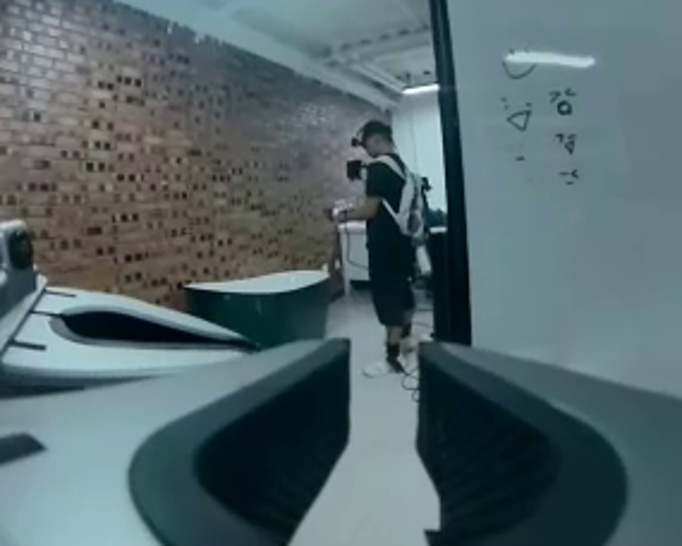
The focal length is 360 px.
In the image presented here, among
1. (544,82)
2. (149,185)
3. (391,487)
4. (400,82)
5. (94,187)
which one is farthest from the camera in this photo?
(400,82)

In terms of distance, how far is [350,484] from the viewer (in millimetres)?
1680

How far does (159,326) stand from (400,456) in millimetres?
1906

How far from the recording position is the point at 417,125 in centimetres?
371.3

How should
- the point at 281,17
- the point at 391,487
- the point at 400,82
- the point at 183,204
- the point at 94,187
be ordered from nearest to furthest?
1. the point at 391,487
2. the point at 94,187
3. the point at 183,204
4. the point at 281,17
5. the point at 400,82

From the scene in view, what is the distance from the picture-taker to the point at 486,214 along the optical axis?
1.171 ft

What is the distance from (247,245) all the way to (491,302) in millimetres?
2759

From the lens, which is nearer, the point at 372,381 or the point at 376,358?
the point at 372,381

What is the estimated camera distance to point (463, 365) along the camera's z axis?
0.322 feet

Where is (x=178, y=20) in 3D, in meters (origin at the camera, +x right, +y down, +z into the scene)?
(-1.253, -1.717, 2.087)

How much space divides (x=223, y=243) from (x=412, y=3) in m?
2.61

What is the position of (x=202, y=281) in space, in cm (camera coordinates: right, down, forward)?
(-99.3, 8.7, 262.1)

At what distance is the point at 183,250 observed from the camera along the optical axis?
2.46 meters

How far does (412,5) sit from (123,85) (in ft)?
8.12

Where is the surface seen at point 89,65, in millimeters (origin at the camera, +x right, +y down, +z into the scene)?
(-1532, -1087, 1689)

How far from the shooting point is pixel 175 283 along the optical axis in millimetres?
2442

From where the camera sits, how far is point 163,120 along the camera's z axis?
7.169 ft

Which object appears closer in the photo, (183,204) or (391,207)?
(391,207)

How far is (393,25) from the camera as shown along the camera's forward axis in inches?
113.87

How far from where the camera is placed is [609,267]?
0.34 metres

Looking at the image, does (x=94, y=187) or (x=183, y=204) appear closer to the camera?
(x=94, y=187)

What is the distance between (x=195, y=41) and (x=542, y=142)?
110.26 inches

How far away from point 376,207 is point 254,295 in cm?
94.4
